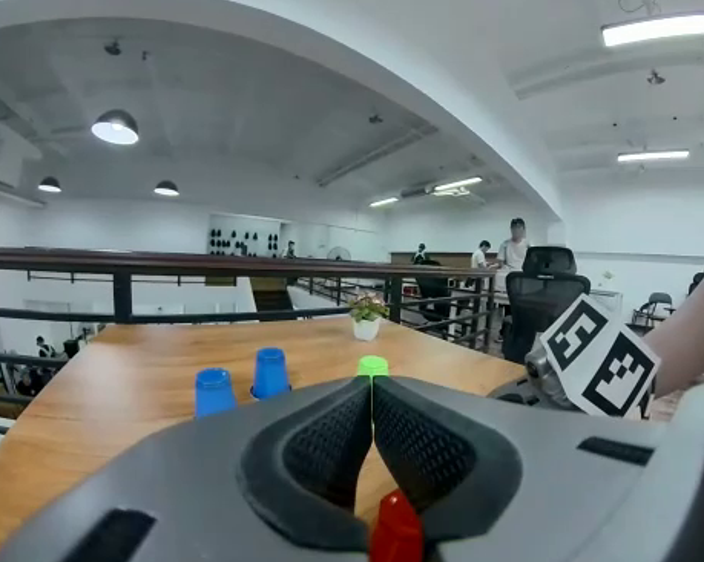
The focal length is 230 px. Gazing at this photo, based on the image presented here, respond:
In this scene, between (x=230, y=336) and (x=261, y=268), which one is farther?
(x=261, y=268)

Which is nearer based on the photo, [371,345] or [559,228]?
[371,345]

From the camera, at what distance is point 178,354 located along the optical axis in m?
0.478

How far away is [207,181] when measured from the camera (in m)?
4.470

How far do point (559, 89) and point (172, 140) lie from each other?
6.650 m

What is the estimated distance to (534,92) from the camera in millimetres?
1827

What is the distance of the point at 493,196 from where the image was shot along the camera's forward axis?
4454mm

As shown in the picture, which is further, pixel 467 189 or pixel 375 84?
pixel 467 189

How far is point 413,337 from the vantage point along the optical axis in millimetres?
766

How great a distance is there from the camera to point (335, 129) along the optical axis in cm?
356.9

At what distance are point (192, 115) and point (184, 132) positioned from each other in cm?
69.7

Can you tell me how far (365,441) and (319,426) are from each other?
0.038 metres

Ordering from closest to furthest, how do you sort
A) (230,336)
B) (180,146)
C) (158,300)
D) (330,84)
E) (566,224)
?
(230,336), (330,84), (566,224), (180,146), (158,300)

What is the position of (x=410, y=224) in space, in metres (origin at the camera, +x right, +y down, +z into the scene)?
(1.481, -1.450, 5.681)

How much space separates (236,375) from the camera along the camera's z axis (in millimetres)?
436

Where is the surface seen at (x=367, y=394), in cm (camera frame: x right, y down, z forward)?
(0.6, 5.2, 10.1)

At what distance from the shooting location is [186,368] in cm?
42.5

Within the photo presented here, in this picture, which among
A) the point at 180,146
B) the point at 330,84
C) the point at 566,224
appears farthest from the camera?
the point at 180,146

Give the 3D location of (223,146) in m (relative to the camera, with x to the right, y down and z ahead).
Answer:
(-2.762, -2.780, 4.135)

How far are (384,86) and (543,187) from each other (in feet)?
10.225

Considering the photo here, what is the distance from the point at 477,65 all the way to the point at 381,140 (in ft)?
7.653

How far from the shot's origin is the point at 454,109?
1.361m

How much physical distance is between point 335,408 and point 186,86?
4348mm
